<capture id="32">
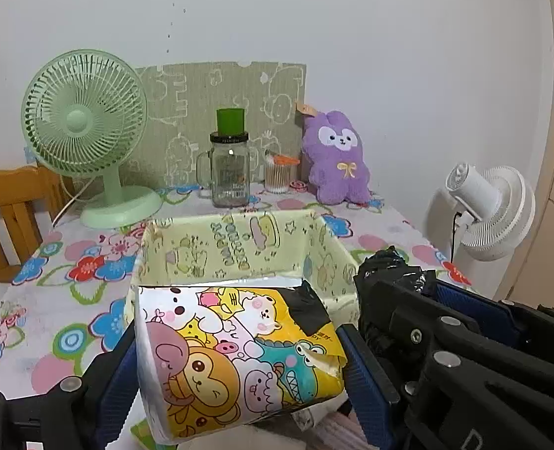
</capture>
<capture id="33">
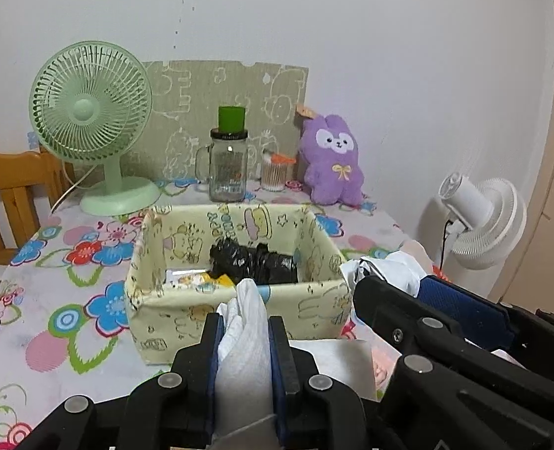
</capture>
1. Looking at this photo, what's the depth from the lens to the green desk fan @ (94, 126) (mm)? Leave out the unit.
394
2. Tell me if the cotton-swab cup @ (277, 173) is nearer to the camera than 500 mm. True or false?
False.
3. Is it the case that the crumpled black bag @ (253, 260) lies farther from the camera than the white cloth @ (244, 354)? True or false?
True.
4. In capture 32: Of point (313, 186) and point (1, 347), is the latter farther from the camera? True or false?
False.
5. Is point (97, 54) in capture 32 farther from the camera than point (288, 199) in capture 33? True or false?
False.
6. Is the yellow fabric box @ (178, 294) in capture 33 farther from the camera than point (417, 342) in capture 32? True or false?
True.
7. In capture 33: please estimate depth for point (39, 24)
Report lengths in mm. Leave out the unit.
420
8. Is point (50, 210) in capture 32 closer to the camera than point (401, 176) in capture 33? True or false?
True.
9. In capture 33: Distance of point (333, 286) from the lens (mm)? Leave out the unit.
244
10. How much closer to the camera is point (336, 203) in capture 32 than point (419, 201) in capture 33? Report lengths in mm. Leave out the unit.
263
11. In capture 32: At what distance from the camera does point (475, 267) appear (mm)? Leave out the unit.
1095
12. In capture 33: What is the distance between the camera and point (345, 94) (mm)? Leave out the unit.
686
